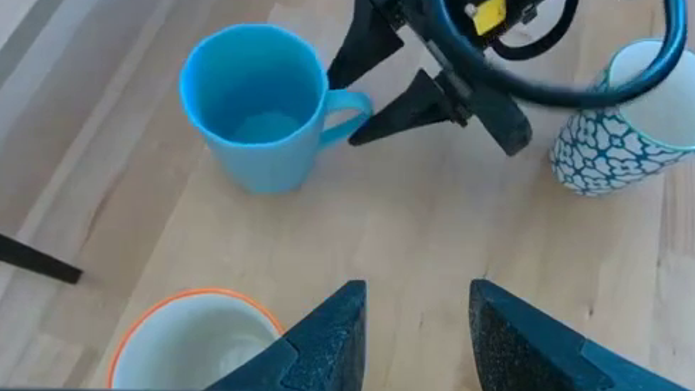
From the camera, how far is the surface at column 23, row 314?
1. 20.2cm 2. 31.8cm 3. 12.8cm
2
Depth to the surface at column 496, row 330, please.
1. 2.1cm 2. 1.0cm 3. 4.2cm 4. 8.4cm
4
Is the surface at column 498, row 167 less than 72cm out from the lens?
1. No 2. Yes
2
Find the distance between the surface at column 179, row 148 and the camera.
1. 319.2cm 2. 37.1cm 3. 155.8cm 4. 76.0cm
2
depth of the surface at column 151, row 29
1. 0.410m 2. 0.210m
1
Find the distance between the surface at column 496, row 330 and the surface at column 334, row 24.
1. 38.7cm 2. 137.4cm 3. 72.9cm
1
